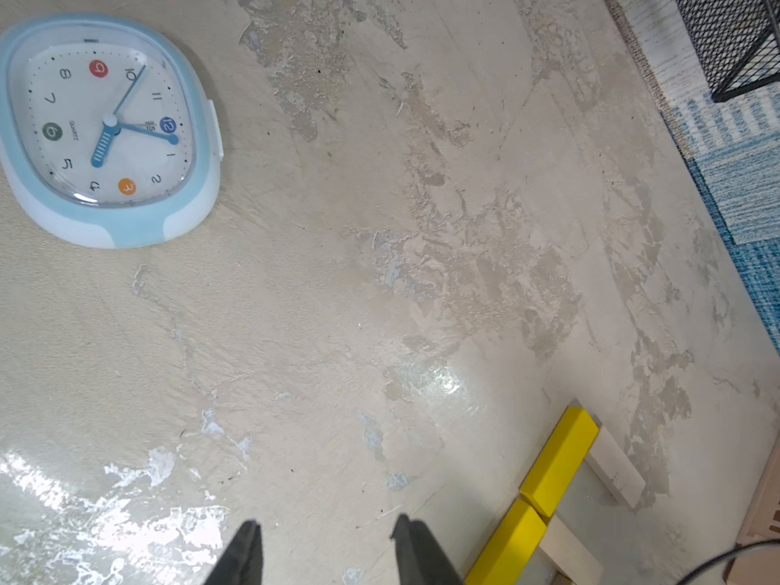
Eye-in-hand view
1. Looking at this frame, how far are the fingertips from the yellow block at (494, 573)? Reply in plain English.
roughly 27.7 cm
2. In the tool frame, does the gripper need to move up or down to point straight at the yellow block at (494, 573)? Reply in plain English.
It's down.
